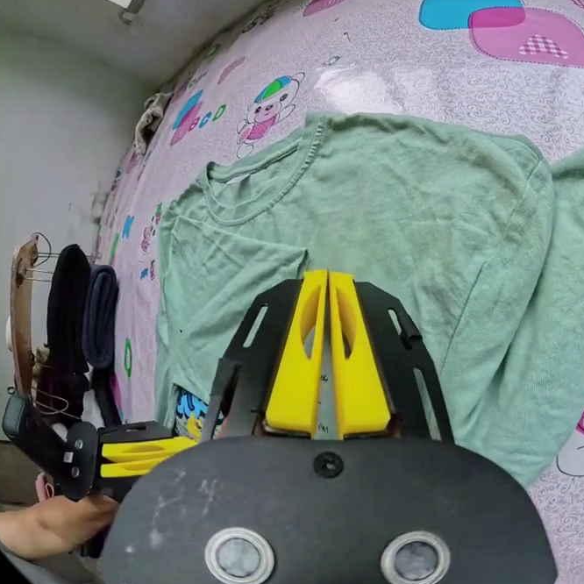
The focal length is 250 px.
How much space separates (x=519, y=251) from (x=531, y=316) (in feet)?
0.201

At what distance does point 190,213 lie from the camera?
0.548 meters

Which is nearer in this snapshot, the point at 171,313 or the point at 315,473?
the point at 315,473

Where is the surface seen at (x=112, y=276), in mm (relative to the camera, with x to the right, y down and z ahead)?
(-765, -53, 913)

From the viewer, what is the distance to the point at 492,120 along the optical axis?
0.181 metres

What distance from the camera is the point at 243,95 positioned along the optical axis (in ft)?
1.777

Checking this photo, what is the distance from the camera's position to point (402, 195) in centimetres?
24.6

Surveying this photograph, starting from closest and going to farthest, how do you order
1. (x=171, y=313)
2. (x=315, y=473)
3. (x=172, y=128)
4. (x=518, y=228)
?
(x=315, y=473)
(x=518, y=228)
(x=171, y=313)
(x=172, y=128)

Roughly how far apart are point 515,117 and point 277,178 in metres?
0.351

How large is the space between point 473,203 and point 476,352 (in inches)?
5.46

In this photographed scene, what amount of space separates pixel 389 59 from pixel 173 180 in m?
0.698

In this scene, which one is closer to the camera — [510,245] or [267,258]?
[510,245]

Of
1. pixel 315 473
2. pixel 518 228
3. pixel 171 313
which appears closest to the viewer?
pixel 315 473

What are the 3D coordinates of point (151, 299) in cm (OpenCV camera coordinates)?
(-40.4, 2.5, 65.8)

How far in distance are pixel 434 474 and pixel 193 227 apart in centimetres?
57.7

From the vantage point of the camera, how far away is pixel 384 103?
0.275 meters

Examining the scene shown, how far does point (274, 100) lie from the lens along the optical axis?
17.30 inches

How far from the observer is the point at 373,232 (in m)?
0.265

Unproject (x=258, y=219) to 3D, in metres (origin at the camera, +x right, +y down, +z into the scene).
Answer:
(-0.056, -0.115, 0.388)

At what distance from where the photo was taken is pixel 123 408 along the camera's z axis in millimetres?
824

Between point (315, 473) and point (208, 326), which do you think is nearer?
point (315, 473)

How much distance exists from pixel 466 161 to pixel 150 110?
1622 mm

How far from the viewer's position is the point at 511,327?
162 mm
